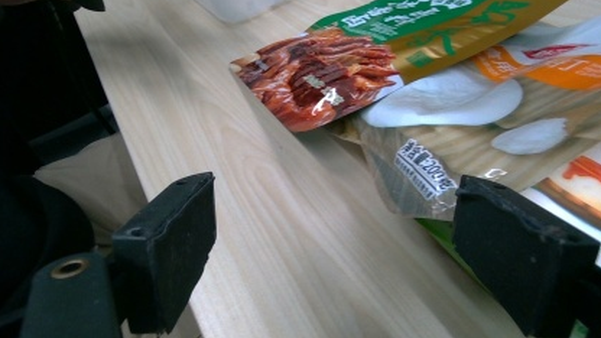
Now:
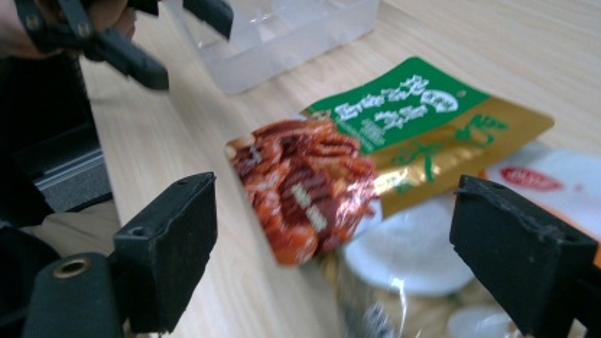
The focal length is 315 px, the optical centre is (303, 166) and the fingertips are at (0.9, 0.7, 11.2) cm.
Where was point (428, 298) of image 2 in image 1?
[466, 127]
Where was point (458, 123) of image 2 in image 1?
[474, 13]
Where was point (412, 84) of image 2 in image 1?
out of view
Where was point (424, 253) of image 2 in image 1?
[454, 101]
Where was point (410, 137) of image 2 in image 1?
[424, 28]
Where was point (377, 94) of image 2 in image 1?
[384, 6]
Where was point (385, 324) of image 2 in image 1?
[419, 154]
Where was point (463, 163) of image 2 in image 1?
[485, 37]
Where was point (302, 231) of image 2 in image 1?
[318, 107]
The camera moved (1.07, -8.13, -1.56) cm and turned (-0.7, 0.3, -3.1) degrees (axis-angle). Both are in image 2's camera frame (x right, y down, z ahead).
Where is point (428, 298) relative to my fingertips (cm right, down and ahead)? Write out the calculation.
Same point in image 1: (466, 127)
Lens distortion: small
Corrected for the turn = (466, 127) rotated by (0.7, -0.3, 3.1) degrees = (466, 132)
Disparity in y = 132 - 298 = -166 px
Pixels from centre = 132 - 166 = -34 px
Depth = (focal length * move down - pixels from centre * move ahead) / disparity = (315 * (-8.13) - (-34) * (-1.56)) / (-166) = (-2560.95 - 53.04) / (-166) = -2613.99 / (-166) = 15.7 cm
Right of the camera = (x - centre x) * depth / focal length = (428 - 303) * 15.7 / 315 = 6.2 cm
Down from the camera = (y - centre y) * depth / focal length = (298 - 166) * 15.7 / 315 = 6.6 cm
Offset = (right, down, depth) - fingertips = (6.2, 6.6, 15.7) - (0.9, 0.7, 11.2) = (5.3, 5.9, 4.5) cm
Would the fingertips close on that exact spot? no
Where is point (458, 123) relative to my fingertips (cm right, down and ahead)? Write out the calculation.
Same point in image 1: (474, 13)
Lens distortion: small
Corrected for the turn = (474, 13) rotated by (0.7, -0.3, 3.1) degrees = (481, 18)
Disparity in y = 18 - 123 = -105 px
Pixels from centre = 18 - 166 = -148 px
Depth = (focal length * move down - pixels from centre * move ahead) / disparity = (315 * (-8.13) - (-148) * (-1.56)) / (-105) = (-2560.95 - 230.88) / (-105) = -2791.83 / (-105) = 26.6 cm
Right of the camera = (x - centre x) * depth / focal length = (458 - 303) * 26.6 / 315 = 13.1 cm
Down from the camera = (y - centre y) * depth / focal length = (123 - 166) * 26.6 / 315 = -3.6 cm
Offset = (right, down, depth) - fingertips = (13.1, -3.6, 26.6) - (0.9, 0.7, 11.2) = (12.2, -4.3, 15.4) cm
Would the fingertips close on that exact spot? no
